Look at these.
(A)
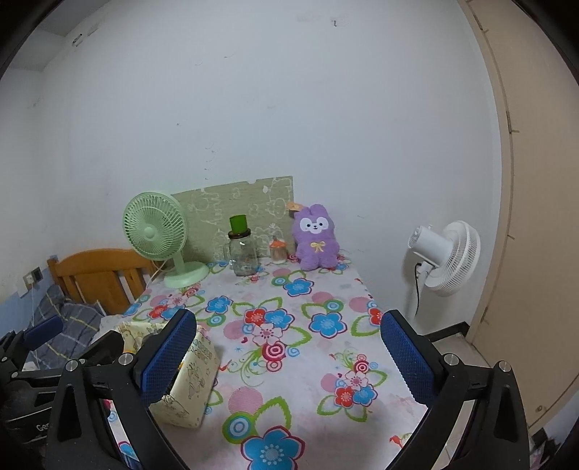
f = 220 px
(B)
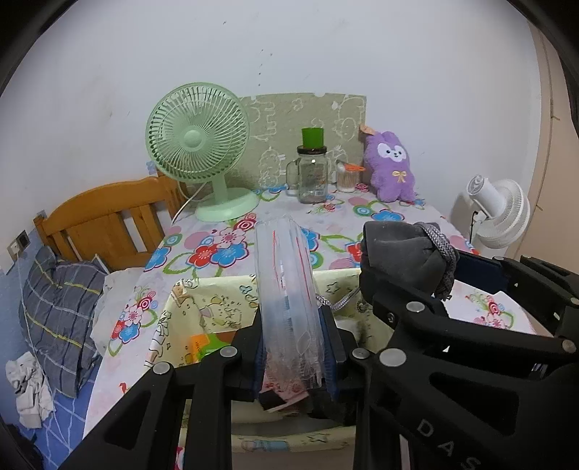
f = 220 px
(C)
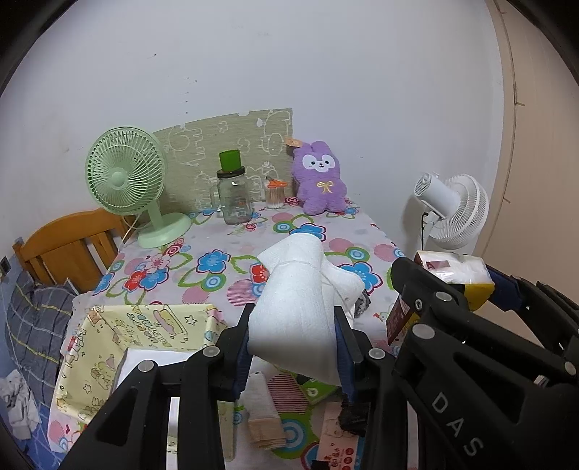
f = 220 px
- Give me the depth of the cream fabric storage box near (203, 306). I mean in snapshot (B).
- The photo places the cream fabric storage box near (203, 306) at a depth of 22.8 cm.
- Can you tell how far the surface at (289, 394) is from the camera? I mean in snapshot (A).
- In camera coordinates, the surface at (289, 394) has a depth of 30.1 cm.
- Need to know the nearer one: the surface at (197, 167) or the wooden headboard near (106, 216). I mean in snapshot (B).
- For the surface at (197, 167) versus the wooden headboard near (106, 216), closer to the camera is the surface at (197, 167).
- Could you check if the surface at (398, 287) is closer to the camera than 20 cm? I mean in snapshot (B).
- yes
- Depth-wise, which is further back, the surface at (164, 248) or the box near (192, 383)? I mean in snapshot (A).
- In terms of distance to the camera, between the surface at (164, 248) and the box near (192, 383) the larger belongs to the surface at (164, 248).
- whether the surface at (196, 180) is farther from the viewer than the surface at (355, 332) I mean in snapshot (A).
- yes
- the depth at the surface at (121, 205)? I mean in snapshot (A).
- From where the picture was taken, the surface at (121, 205) is about 73.4 cm away.
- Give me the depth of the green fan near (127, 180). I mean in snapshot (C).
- The distance between the lens and the green fan near (127, 180) is 36.1 cm.
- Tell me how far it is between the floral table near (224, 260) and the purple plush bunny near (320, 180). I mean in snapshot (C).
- The floral table near (224, 260) and the purple plush bunny near (320, 180) are 31.8 cm apart.
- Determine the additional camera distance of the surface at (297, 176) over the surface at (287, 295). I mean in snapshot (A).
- Seen from the camera, the surface at (297, 176) lies further off than the surface at (287, 295) by about 16.0 cm.
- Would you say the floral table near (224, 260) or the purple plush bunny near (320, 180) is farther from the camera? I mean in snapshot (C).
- Depth comparison of the floral table near (224, 260) and the purple plush bunny near (320, 180): the farther is the purple plush bunny.
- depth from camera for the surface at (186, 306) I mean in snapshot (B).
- The distance between the lens and the surface at (186, 306) is 21.0 cm.
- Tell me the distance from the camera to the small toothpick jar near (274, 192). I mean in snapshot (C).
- The estimated depth of the small toothpick jar near (274, 192) from the camera is 60.4 cm.
